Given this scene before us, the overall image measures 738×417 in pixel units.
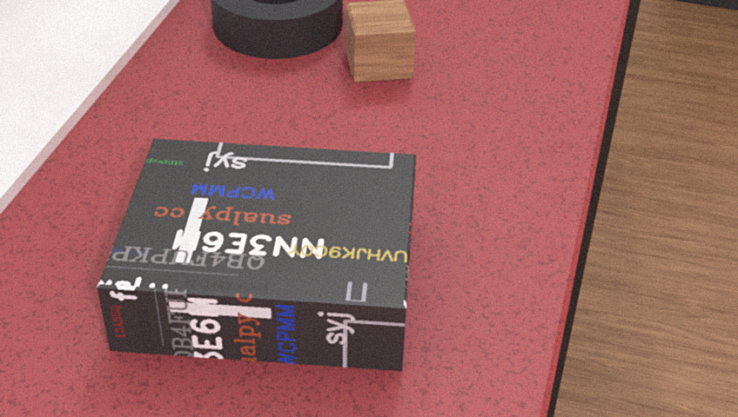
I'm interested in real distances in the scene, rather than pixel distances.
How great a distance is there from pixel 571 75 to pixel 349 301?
7.41 inches

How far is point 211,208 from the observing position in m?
0.334

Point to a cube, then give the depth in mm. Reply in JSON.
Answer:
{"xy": [379, 41], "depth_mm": 428}

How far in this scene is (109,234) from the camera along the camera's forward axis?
0.368 meters

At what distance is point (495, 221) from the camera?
37.6 centimetres

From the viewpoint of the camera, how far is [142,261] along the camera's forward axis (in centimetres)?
31.6

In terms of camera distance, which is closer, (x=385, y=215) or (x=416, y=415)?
(x=416, y=415)

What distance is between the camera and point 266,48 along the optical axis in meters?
0.450

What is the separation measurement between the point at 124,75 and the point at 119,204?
0.273ft

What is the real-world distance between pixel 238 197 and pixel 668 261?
149.0cm

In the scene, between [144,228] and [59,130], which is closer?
[144,228]

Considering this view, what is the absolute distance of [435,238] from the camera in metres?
0.369

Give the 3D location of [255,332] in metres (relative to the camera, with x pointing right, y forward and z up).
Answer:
(-0.034, 0.316, -0.037)

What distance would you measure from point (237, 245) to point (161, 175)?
4.3cm

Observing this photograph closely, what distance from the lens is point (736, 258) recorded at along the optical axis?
1.738 m

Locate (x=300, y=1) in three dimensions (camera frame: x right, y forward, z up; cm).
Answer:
(-2.9, 45.3, 8.8)

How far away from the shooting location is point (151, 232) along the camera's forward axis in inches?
12.82

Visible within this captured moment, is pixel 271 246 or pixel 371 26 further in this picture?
pixel 371 26
